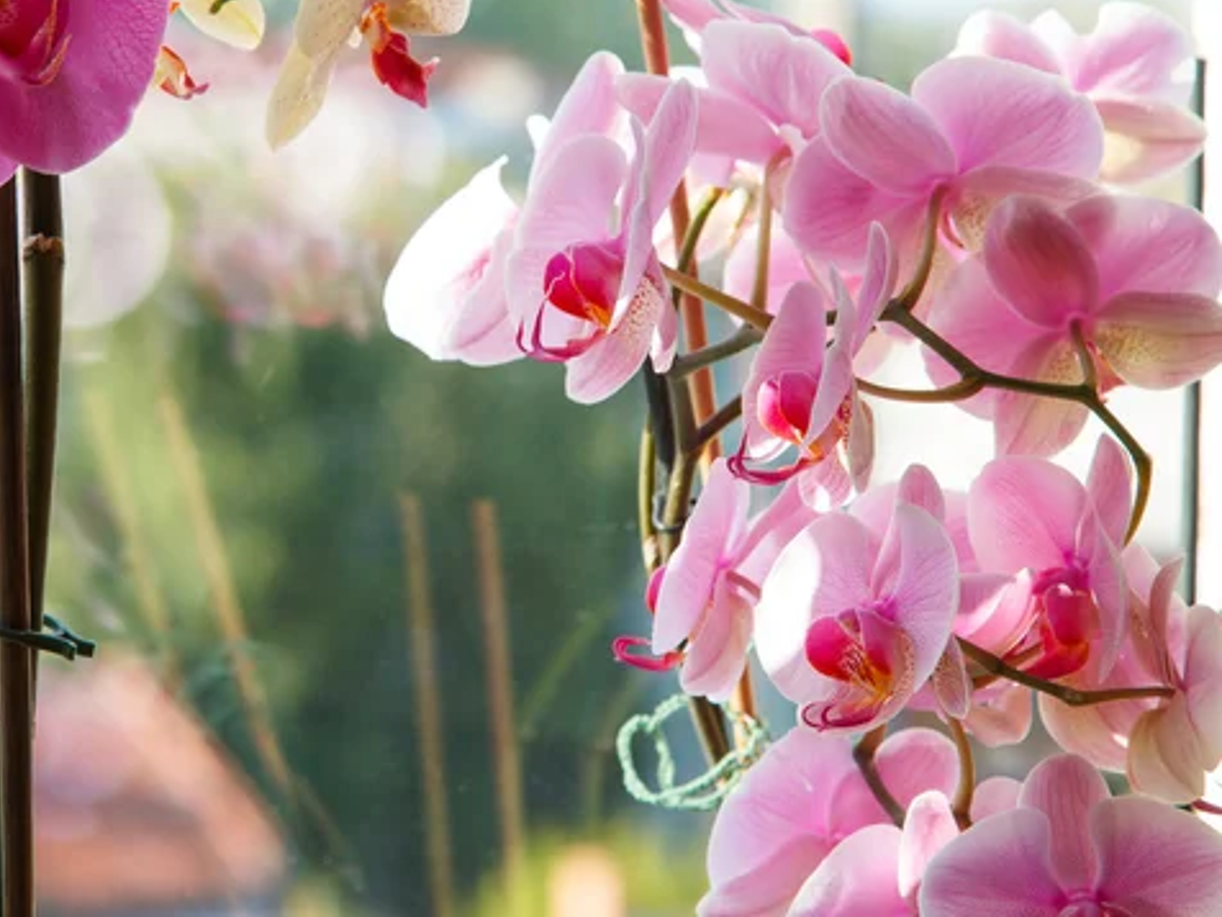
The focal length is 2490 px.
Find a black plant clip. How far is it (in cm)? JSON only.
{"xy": [44, 638], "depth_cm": 54.7}
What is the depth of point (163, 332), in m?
1.147
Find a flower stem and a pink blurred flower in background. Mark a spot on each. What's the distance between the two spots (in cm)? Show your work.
Flower stem: at (1053, 687), depth ≈ 61.4 cm
Pink blurred flower in background: at (1110, 78), depth ≈ 72.3 cm
Difference in the image plane ≈ 17.0 cm
Depth difference = 72.3 - 61.4 = 10.9 cm
Total distance = √(difference in the image plane² + depth difference²) = √(17.0² + 10.9²) = 20.2 cm
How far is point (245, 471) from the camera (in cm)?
115.9
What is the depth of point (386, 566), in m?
1.175
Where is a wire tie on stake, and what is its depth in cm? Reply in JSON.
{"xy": [666, 764], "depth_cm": 79.7}
